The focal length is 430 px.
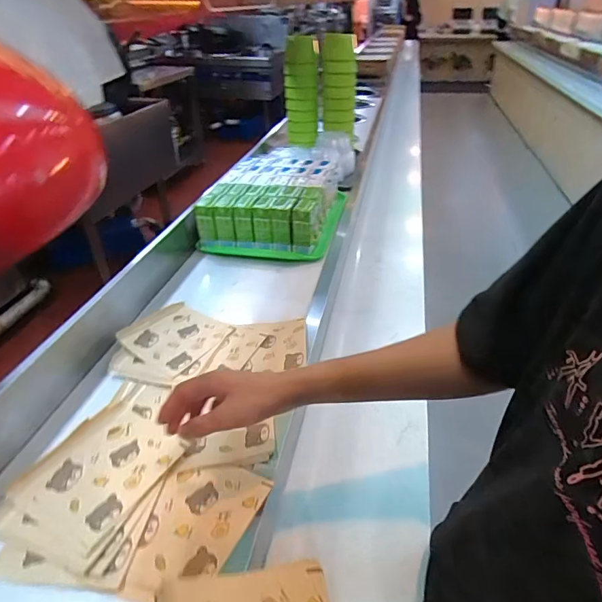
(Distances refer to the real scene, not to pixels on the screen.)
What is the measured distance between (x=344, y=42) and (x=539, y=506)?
1.333 meters

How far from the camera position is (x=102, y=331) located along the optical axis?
2.654 ft

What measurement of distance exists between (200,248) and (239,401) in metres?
0.606

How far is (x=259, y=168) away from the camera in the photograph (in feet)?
3.652

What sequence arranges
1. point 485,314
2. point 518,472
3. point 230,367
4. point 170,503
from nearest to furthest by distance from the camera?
1. point 518,472
2. point 485,314
3. point 170,503
4. point 230,367

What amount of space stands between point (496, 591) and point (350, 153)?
1254 millimetres

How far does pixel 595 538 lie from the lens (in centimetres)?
22.6

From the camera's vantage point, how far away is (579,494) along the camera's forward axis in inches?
9.21

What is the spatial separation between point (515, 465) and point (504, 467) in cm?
1.8

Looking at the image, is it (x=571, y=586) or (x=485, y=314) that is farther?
(x=485, y=314)

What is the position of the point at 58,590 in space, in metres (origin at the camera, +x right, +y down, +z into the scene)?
(-0.233, 0.280, 0.441)

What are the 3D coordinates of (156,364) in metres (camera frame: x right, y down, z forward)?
(-0.223, 0.097, 0.684)

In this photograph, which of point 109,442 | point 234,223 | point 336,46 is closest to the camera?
point 109,442

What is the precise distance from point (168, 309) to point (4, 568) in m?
0.416

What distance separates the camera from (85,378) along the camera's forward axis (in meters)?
0.668

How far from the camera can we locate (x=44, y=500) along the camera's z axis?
514 mm

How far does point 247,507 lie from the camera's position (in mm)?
487

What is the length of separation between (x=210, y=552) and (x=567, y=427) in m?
0.370

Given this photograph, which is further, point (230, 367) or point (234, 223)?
point (234, 223)

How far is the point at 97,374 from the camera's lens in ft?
2.220

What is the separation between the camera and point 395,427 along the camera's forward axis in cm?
69.3

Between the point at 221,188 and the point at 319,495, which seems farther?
the point at 221,188

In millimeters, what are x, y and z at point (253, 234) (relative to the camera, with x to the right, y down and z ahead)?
(-104, -149, 942)
